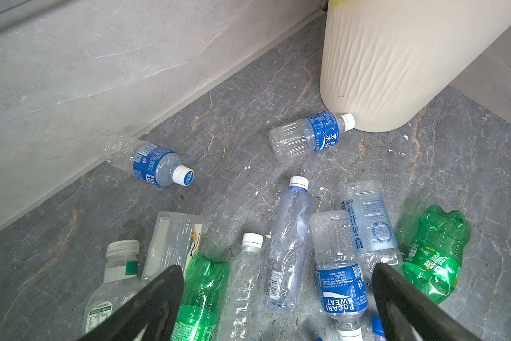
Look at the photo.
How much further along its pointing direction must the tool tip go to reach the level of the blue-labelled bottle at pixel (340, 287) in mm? 97mm
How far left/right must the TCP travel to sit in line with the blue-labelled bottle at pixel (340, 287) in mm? 82mm to the right
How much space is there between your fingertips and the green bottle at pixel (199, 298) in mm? 227mm
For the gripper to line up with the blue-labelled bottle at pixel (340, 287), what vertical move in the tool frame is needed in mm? 157mm down
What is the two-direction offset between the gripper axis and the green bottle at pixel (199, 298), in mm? 104mm to the left, 177mm down
